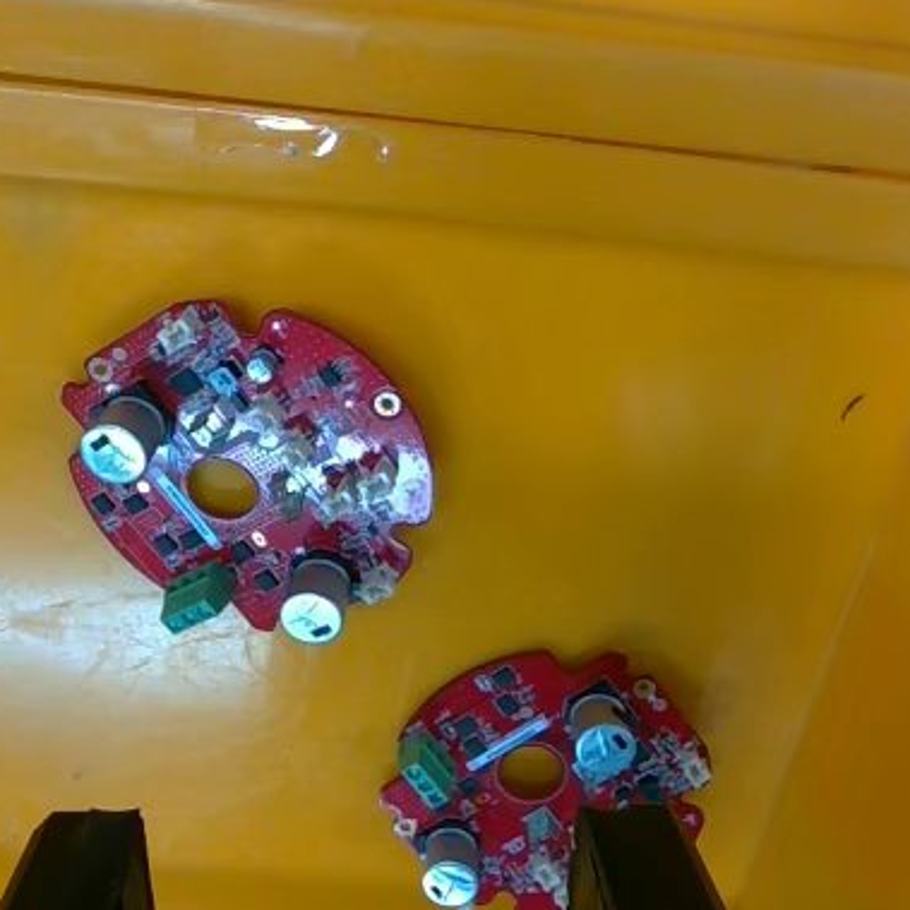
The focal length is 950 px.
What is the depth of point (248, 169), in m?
0.151
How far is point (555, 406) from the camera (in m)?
0.236
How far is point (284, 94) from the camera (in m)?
0.147
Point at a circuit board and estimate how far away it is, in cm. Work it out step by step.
Location: (474, 728)
Endpoints: (415, 851), (668, 702)
Size in the image = sqrt((668 - 415)^2 + (851 - 702)^2) = 294 px
Actual size: about 8.8 cm
Depth = focal length * actual size / size in the image = 950 * 8.8 / 294 = 28.4 cm
